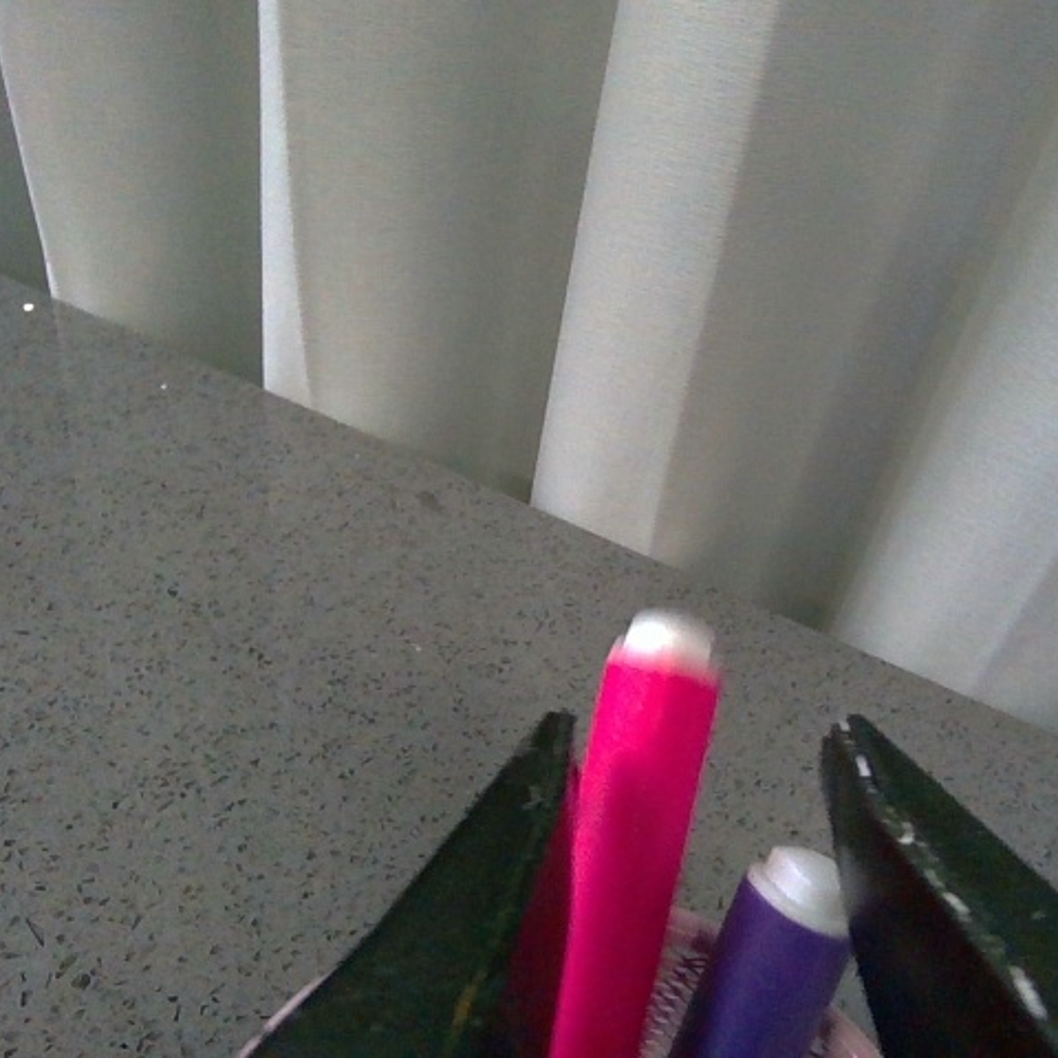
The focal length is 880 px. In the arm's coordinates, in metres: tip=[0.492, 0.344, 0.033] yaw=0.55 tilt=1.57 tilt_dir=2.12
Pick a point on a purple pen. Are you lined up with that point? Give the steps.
Purple pen: at (754, 962)
Going straight down, the gripper lands at: (672, 766)
Offset right in the image ≈ 0.012 m
Offset up in the image ≈ -0.015 m
Image right, in the arm's axes = (cos(yaw), sin(yaw)) = (cos(0.55), sin(0.55)) = (0.853, 0.523)
Image up, in the arm's axes = (-sin(yaw), cos(yaw)) = (-0.523, 0.853)
Move = offset right * image right + offset up * image up = 0.012 * (0.853, 0.523) + (-0.015) * (-0.523, 0.853) = (0.018, -0.007) m
Target = tip + move = (0.492, 0.344) + (0.018, -0.007) = (0.510, 0.337) m
Distance to move = sqrt(0.018^2 + (-0.007)^2) = 0.019 m
Lined up (within 0.02 m)? 0.019 < 0.02, so yes
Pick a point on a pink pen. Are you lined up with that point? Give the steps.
Pink pen: at (629, 849)
Going straight down, the gripper lands at: (672, 766)
Offset right in the image ≈ -0.003 m
Offset up in the image ≈ -0.005 m
Image right, in the arm's axes = (cos(yaw), sin(yaw)) = (cos(0.55), sin(0.55)) = (0.853, 0.523)
Image up, in the arm's axes = (-sin(yaw), cos(yaw)) = (-0.523, 0.853)
Move = offset right * image right + offset up * image up = -0.003 * (0.853, 0.523) + (-0.005) * (-0.523, 0.853) = (0.000, -0.006) m
Target = tip + move = (0.492, 0.344) + (0.000, -0.006) = (0.492, 0.338) m
Distance to move = sqrt(0.000^2 + (-0.006)^2) = 0.006 m
Lined up (within 0.02 m)? 0.006 < 0.02, so yes
